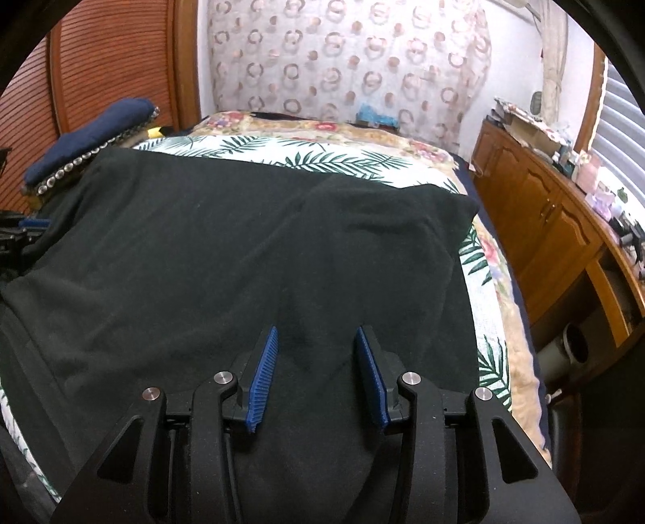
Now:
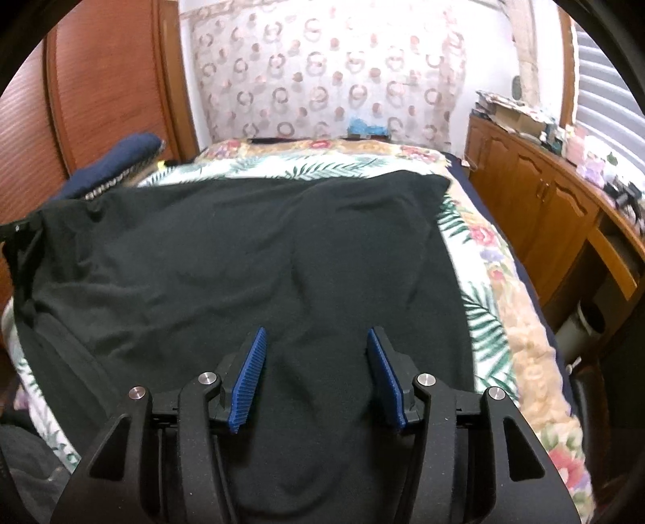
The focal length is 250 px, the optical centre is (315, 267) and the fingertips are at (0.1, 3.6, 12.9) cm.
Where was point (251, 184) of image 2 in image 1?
[248, 171]
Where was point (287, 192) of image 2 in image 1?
[290, 190]
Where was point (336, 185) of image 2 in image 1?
[347, 190]
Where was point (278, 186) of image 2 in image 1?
[280, 181]
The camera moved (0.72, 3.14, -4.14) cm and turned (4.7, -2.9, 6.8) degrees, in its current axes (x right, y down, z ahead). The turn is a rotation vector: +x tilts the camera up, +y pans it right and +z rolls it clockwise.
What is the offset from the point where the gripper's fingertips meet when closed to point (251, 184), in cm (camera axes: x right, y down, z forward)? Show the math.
In image 1: (248, 171)
Lens distortion: small
Corrected for the turn = (248, 171) rotated by (-4.7, 2.9, -6.8) degrees = (254, 202)
Parallax in y = 202 − 184 = 18 px
Pixels from centre = 202 − 267 = -65 px
Depth = (focal length × move down − pixels from centre × move ahead) / parallax = (250 × 3.14 − (-65) × (-4.14)) / 18 = (785 − 269.1) / 18 = 515.9 / 18 = 28.7 cm
Right of the camera ≈ -7.8 cm
Down from the camera ≈ -10.3 cm
From the fingertips = (right, down, depth) − fingertips = (-7.8, -10.3, 28.7) − (0.1, 3.6, 12.9) = (-7.9, -13.9, 15.8) cm
Between the fingers? no
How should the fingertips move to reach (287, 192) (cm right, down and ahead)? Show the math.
In image 1: (290, 190)
Lens distortion: small
Corrected for the turn = (290, 190) rotated by (-4.7, 2.9, -6.8) degrees = (296, 215)
Parallax in y = 215 − 192 = 23 px
Pixels from centre = 215 − 267 = -52 px
Depth = (focal length × move down − pixels from centre × move ahead) / parallax = (250 × 3.14 − (-52) × (-4.14)) / 23 = (785 − 215.28) / 23 = 569.72 / 23 = 24.8 cm
Right of the camera ≈ -2.8 cm
Down from the camera ≈ -7.8 cm
From the fingertips = (right, down, depth) − fingertips = (-2.8, -7.8, 24.8) − (0.1, 3.6, 12.9) = (-2.9, -11.4, 11.9) cm
Between the fingers? no
